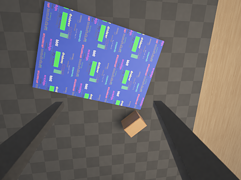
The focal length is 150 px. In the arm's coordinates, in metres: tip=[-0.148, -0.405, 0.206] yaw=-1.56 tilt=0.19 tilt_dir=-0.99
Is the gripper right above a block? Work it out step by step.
Block: pixel (133, 123)
Spot straight below the gripper: (100, 67)
Gap right in the picture ≈ 0.066 m
Gap up in the picture ≈ -0.125 m
Picture right, in the arm's axes = (cos(yaw), sin(yaw)) = (cos(-1.56), sin(-1.56)) = (0.011, -1.000)
Picture up, in the arm's axes = (-sin(yaw), cos(yaw)) = (1.000, 0.011)
Move = gap right × picture right + gap up × picture up = 0.066 × (0.011, -1.000) + (-0.125) × (1.000, 0.011) = (-0.124, -0.067) m
Target = tip + move = (-0.148, -0.405) + (-0.124, -0.067) = (-0.272, -0.472) m
Length of the move = √((-0.124)² + (-0.067)²) = 0.141 m
Lined up (within 0.02 m)? 0.141 ≥ 0.02, so no
